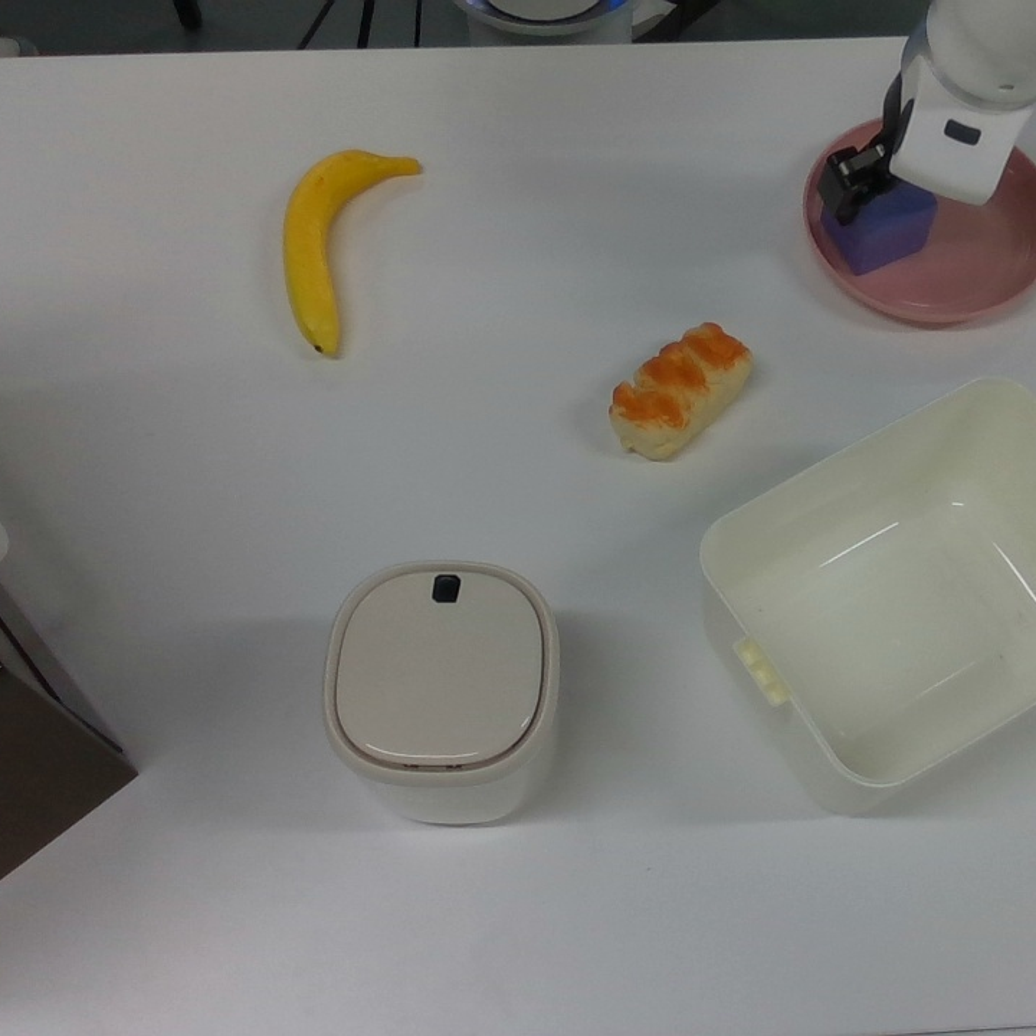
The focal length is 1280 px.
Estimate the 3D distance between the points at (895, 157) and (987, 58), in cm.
7.9
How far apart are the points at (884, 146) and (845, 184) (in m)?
0.036
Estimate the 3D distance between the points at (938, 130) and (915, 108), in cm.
1.9
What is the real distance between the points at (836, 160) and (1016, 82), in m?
0.158
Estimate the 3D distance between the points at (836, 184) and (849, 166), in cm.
2.4
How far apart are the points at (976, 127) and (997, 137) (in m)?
0.014
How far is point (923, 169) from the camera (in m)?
0.770
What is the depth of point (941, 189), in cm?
77.9
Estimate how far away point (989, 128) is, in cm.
76.7
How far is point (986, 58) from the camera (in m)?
0.727
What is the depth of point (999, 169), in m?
0.771
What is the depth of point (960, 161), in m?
0.768
